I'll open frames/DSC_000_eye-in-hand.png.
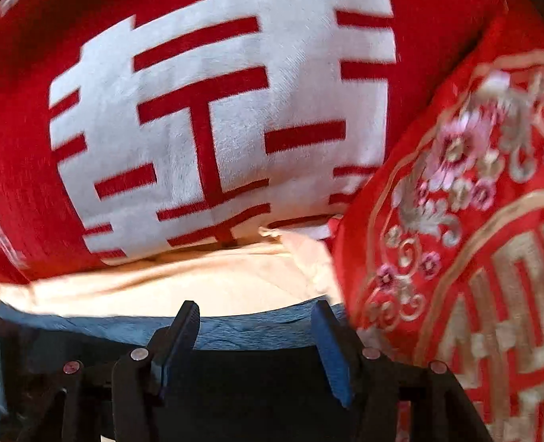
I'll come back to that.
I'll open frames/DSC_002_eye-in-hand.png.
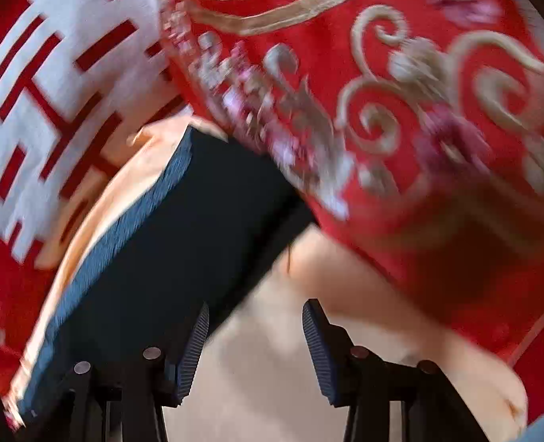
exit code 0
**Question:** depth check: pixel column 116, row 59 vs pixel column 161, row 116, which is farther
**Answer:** pixel column 161, row 116

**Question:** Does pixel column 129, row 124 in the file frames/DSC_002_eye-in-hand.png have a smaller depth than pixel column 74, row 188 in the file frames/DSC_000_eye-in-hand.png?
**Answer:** no

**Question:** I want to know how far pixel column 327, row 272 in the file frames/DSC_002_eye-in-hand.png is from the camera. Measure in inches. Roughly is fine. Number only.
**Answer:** 6

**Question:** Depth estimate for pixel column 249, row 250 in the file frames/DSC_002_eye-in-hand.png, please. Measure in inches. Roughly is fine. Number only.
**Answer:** 7

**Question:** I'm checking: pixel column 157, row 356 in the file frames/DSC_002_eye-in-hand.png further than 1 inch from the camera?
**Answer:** yes

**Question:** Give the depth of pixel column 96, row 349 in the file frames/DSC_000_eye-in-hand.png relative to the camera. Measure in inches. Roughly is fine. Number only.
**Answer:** 9

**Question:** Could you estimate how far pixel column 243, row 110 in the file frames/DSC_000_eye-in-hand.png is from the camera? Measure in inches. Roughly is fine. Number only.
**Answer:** 7

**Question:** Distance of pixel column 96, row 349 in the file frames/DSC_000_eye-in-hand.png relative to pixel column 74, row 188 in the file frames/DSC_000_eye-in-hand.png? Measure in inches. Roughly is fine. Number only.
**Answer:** 8

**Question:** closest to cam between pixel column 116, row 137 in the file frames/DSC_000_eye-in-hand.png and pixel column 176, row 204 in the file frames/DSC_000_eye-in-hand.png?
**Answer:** pixel column 116, row 137 in the file frames/DSC_000_eye-in-hand.png

